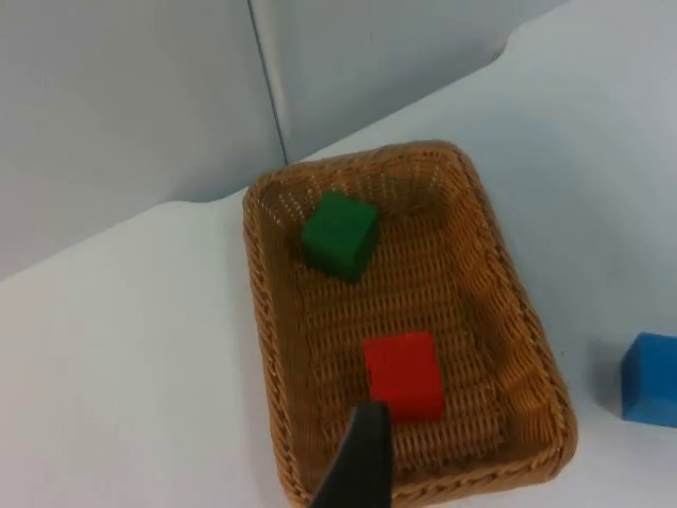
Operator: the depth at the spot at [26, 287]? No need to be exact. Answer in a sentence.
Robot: The spot at [26, 287] appears at a camera distance of 588 mm.
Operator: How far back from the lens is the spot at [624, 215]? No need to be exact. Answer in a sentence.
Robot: The spot at [624, 215] lies at roughly 580 mm from the camera.
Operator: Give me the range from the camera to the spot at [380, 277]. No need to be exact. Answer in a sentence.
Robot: The distance from the camera to the spot at [380, 277] comes out to 553 mm.
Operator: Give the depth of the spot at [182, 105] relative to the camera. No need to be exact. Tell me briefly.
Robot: The depth of the spot at [182, 105] is 558 mm.
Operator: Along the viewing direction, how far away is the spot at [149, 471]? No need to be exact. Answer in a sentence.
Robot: Along the camera's viewing axis, the spot at [149, 471] is 491 mm out.
